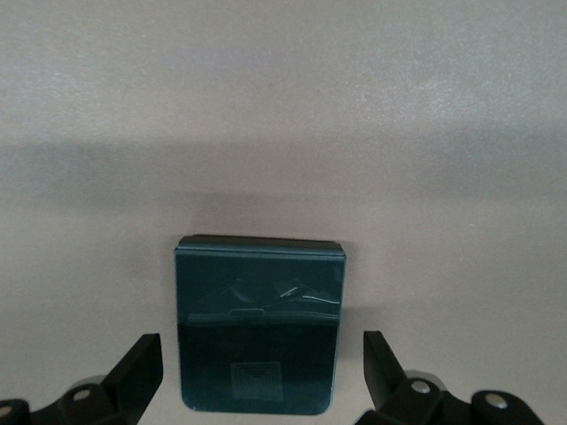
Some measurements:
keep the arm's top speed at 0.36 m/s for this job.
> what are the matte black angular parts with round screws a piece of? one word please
gripper
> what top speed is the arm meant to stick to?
0.36 m/s
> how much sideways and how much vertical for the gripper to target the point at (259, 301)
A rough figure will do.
0 centimetres to the left, 3 centimetres up
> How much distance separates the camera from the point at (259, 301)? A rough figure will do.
14 centimetres
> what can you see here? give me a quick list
dark glossy rectangular item, two gripper fingers, plain greyish surface
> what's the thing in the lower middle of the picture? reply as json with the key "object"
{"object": "dark teal glossy rectangular item"}
